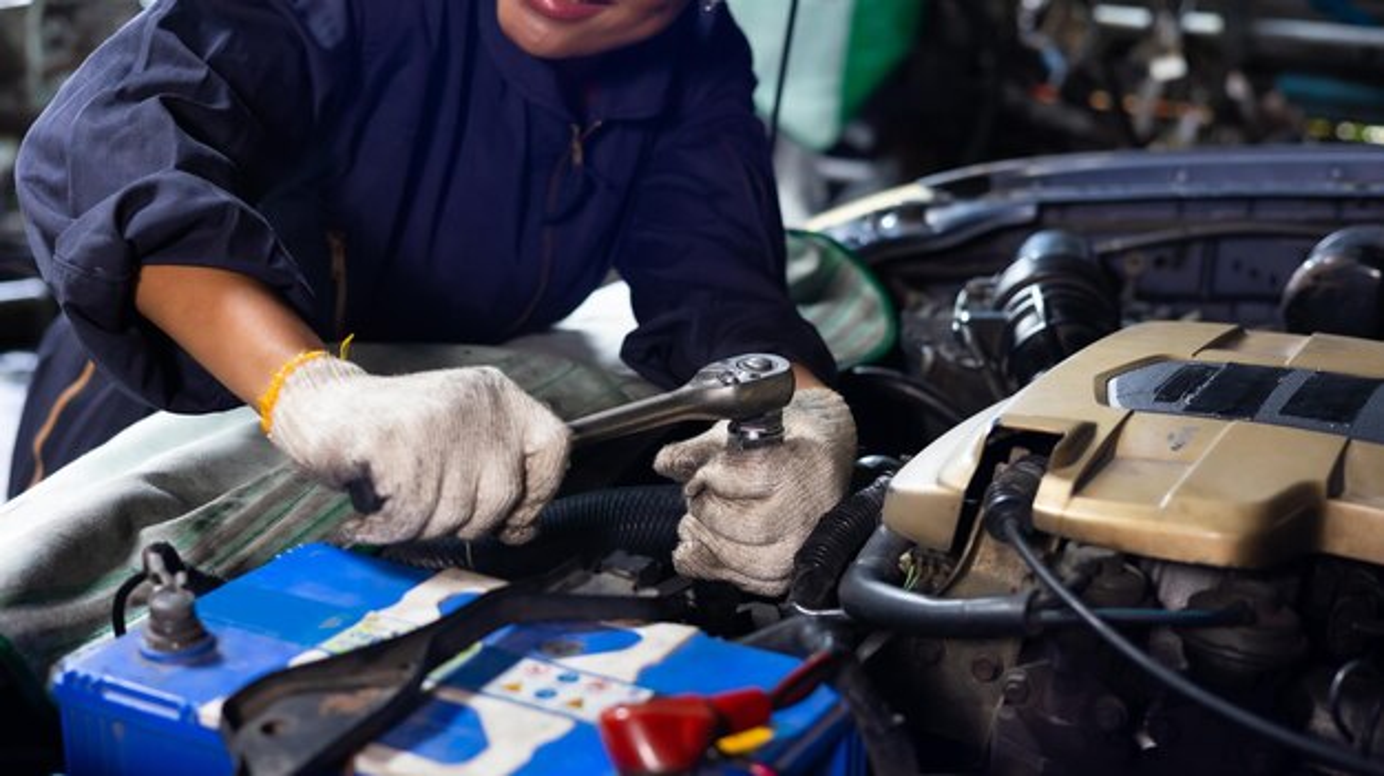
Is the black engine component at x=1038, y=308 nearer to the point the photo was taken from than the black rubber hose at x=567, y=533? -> nope
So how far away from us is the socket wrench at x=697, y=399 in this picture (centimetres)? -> about 131.6 centimetres
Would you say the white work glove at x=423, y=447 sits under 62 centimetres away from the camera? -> nope
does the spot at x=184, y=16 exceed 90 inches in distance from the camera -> nope
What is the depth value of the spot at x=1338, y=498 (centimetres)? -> about 121.4 centimetres
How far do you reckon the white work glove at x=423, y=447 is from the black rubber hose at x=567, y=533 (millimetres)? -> about 156 millimetres
